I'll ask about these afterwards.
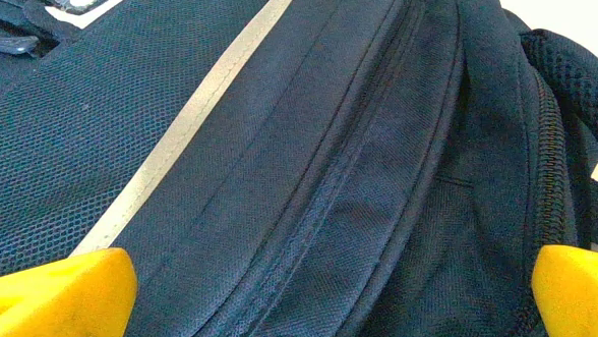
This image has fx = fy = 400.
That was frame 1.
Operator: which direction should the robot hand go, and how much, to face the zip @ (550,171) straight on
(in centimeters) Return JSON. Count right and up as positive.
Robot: {"right_cm": 6, "up_cm": 1}
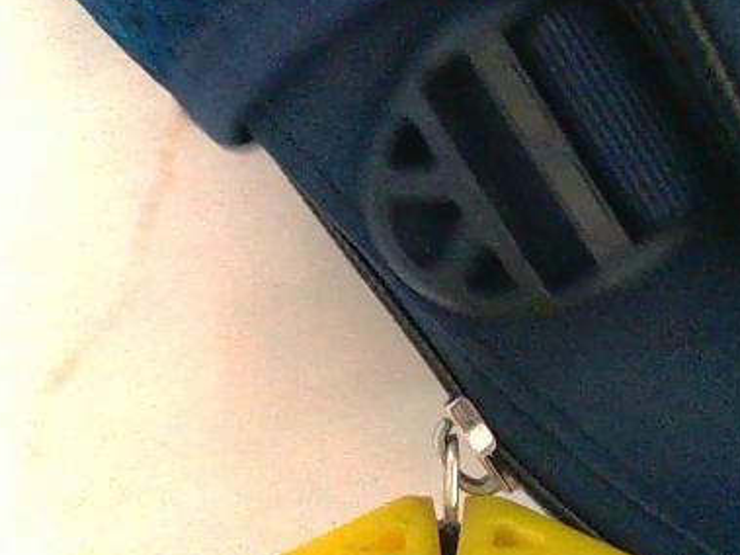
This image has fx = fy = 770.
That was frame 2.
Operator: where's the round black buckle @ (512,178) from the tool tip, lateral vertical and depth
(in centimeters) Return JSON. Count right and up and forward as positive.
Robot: {"right_cm": 1, "up_cm": 4, "forward_cm": 1}
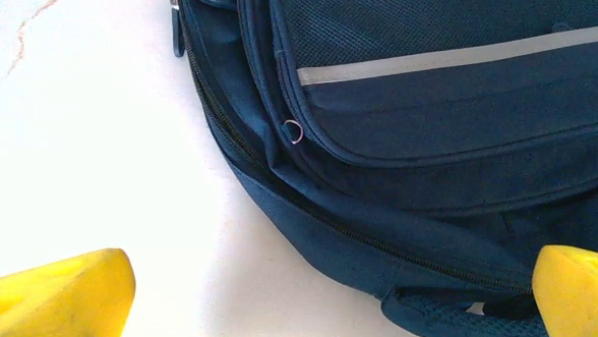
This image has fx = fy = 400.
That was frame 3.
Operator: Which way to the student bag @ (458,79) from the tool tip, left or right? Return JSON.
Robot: {"answer": "right"}
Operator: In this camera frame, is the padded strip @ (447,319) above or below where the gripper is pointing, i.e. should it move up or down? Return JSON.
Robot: {"answer": "down"}
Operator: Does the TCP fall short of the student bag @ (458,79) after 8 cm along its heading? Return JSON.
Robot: {"answer": true}
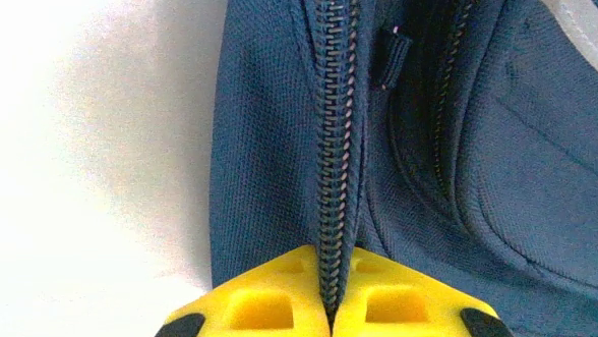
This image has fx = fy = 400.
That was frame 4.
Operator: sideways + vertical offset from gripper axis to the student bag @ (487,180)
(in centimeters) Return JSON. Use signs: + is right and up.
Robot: {"right_cm": 5, "up_cm": 1}
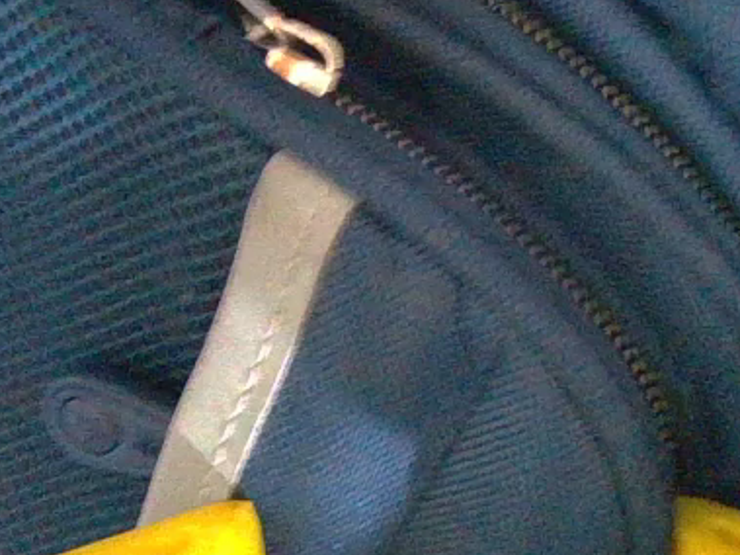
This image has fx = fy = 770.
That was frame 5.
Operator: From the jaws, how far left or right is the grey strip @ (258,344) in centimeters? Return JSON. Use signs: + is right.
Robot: {"right_cm": -2}
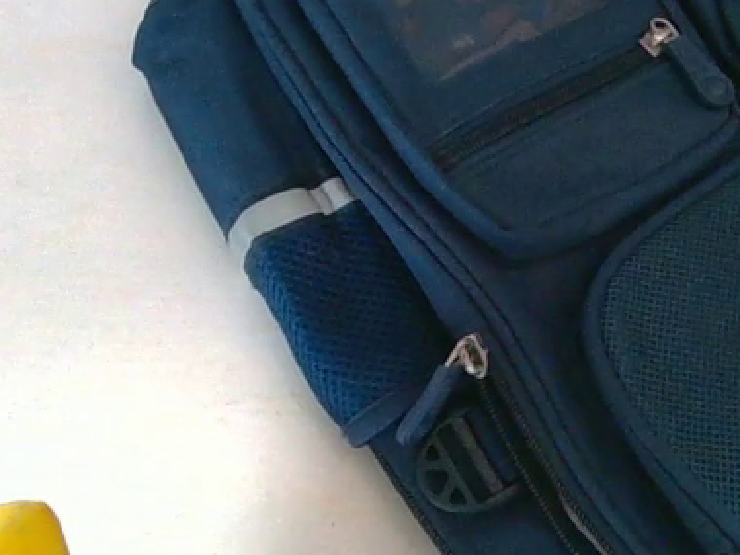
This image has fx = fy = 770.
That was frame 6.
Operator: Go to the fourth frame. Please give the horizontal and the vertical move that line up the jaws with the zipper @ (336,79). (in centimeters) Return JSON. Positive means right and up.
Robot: {"right_cm": 0, "up_cm": 5}
